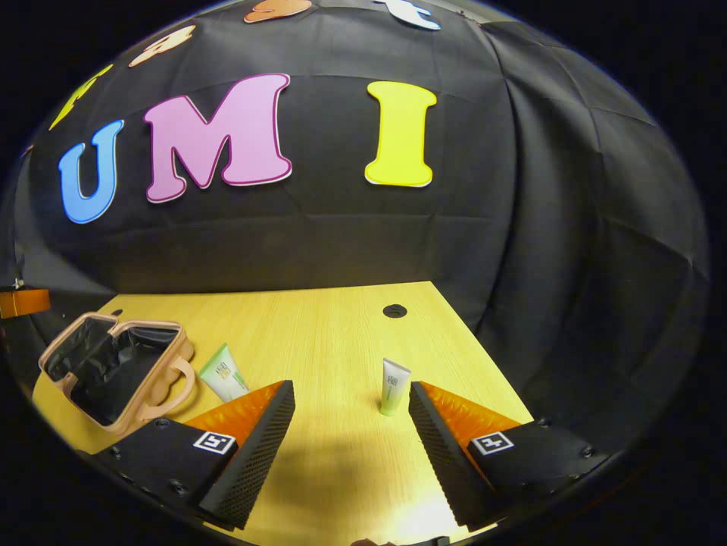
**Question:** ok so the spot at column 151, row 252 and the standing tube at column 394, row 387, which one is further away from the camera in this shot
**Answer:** Looking at the spot at column 151, row 252 and the standing tube at column 394, row 387, the one further back is the spot at column 151, row 252.

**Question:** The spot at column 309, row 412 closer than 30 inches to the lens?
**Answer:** Yes.

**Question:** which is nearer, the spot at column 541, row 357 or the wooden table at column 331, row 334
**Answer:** Depth-wise, of the spot at column 541, row 357 and the wooden table at column 331, row 334, the nearer is the wooden table at column 331, row 334.

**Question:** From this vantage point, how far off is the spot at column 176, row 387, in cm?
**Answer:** In camera coordinates, the spot at column 176, row 387 has a depth of 28.4 centimetres.

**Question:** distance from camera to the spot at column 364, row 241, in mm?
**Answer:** The estimated depth of the spot at column 364, row 241 from the camera is 582 millimetres.

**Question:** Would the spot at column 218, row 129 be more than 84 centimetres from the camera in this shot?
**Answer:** No.

